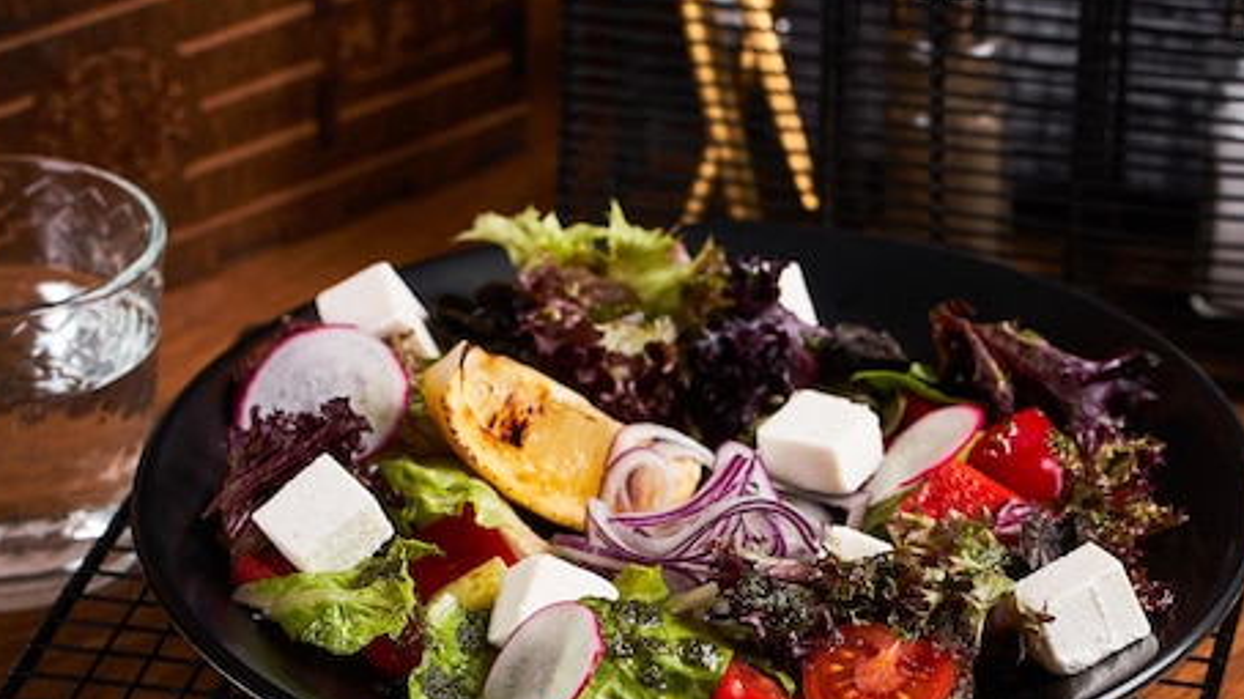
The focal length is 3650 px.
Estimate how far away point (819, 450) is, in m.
0.861
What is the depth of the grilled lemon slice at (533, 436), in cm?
87.3
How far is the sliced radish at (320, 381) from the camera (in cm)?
88.8
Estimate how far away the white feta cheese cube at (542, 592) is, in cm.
80.4
